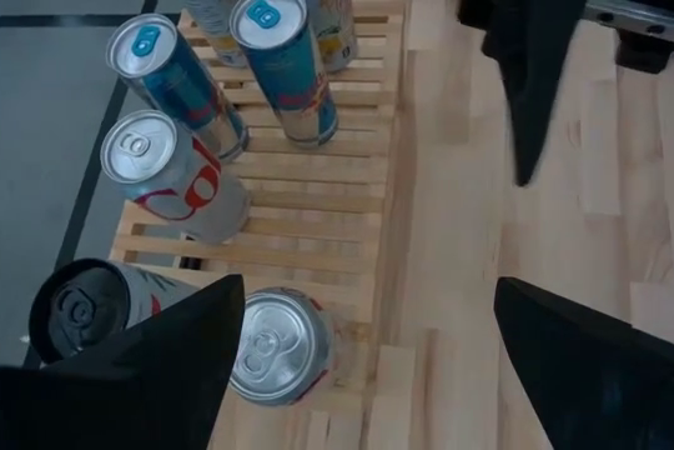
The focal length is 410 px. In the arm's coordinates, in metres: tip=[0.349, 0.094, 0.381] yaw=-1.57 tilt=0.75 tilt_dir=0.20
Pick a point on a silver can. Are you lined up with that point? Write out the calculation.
Silver can: at (277, 348)
Going straight down, the gripper lands at: (415, 369)
Offset right in the picture ≈ -0.064 m
Offset up in the picture ≈ -0.002 m
Picture right, in the arm's axes = (cos(yaw), sin(yaw)) = (cos(-1.57), sin(-1.57)) = (0.001, -1.000)
Picture up, in the arm's axes = (-sin(yaw), cos(yaw)) = (1.000, 0.001)
Move = offset right × picture right + offset up × picture up = -0.064 × (0.001, -1.000) + (-0.002) × (1.000, 0.001) = (-0.002, 0.064) m
Goal = tip + move = (0.349, 0.094) + (-0.002, 0.064) = (0.347, 0.158) m
Length of the move = √((-0.002)² + 0.064²) = 0.064 m
Lined up (within 0.02 m)? 0.064 ≥ 0.02, so no
